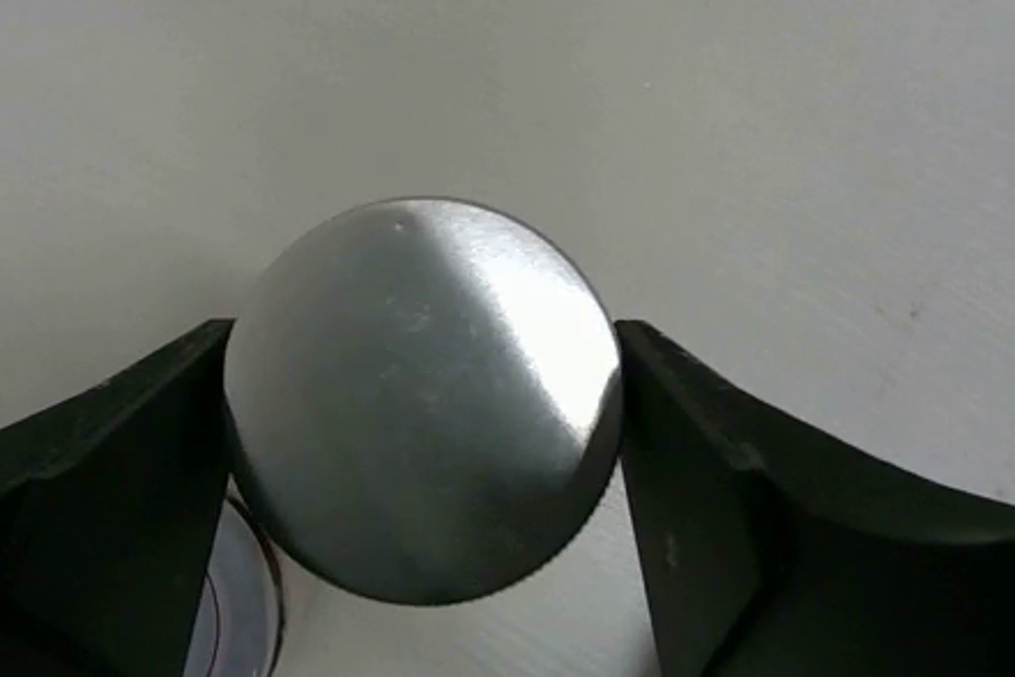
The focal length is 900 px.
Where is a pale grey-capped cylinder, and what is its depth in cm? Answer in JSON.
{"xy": [426, 404], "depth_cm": 12.1}
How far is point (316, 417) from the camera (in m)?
0.121
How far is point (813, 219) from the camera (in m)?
0.291
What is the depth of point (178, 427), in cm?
11.7
